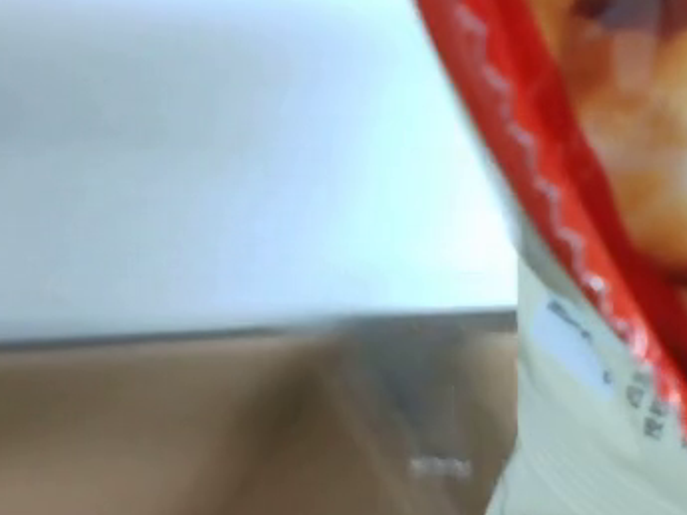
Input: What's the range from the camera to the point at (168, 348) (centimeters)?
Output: Depth: 35.6 cm.
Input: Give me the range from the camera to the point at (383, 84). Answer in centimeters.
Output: I'd say 35.3 cm.
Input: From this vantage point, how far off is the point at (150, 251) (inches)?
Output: The point at (150, 251) sits about 14.1 in away.
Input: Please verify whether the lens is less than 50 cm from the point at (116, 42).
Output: yes
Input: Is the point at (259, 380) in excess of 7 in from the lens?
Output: yes
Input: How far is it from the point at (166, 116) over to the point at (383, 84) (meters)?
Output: Looks like 0.067 m.
